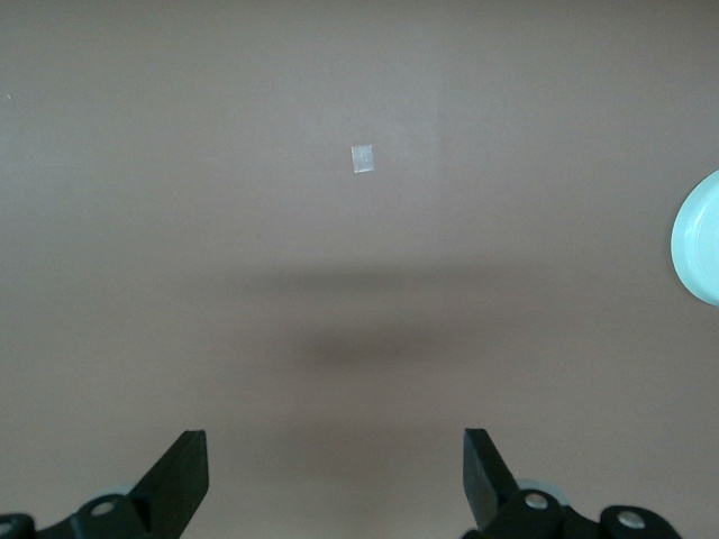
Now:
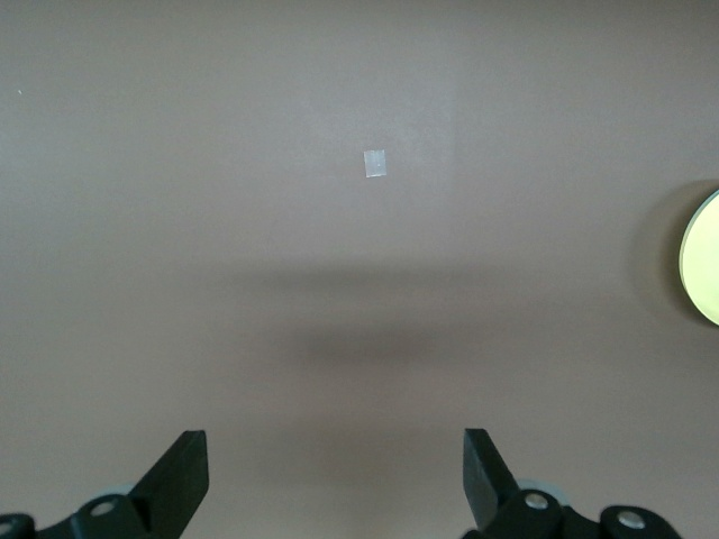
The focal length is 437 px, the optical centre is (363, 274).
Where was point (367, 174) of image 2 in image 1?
[355, 169]
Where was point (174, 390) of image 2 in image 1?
[170, 388]
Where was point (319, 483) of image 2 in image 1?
[316, 478]
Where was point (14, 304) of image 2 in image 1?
[9, 307]
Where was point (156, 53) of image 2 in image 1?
[143, 54]
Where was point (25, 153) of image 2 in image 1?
[16, 156]
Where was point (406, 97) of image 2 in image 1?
[391, 91]
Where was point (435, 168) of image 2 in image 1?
[422, 162]
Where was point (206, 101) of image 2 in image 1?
[193, 101]
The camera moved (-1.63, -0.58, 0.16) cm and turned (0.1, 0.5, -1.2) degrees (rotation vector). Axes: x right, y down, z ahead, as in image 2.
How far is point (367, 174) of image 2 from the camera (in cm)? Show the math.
In image 1: (355, 169)
Lens distortion: small
With the camera's turn undone = (355, 169) rotated by (-0.1, -0.5, 1.2) degrees = (353, 170)
Parallax in x = 353 - 367 = -14 px
Pixels from centre = 353 - 363 = -10 px
Depth = (focal length × move right - pixels from centre × move ahead) / parallax = (437 × (-1.63) - (-10) × 0.16) / (-14) = (-712.31 - (-1.6)) / (-14) = -710.71 / (-14) = 50.8 cm
